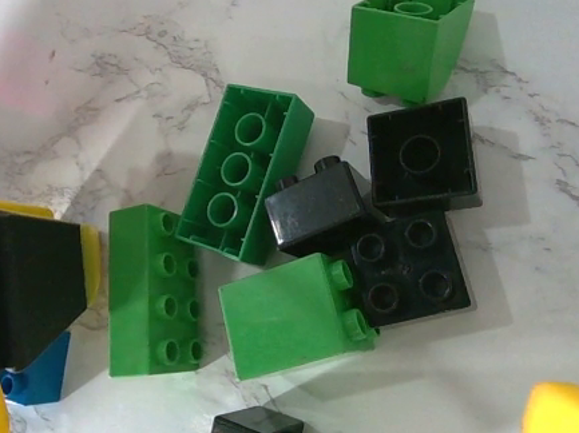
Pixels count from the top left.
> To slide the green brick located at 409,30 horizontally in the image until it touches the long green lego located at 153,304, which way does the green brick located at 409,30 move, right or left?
left
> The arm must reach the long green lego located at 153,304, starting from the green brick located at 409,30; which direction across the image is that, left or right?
left
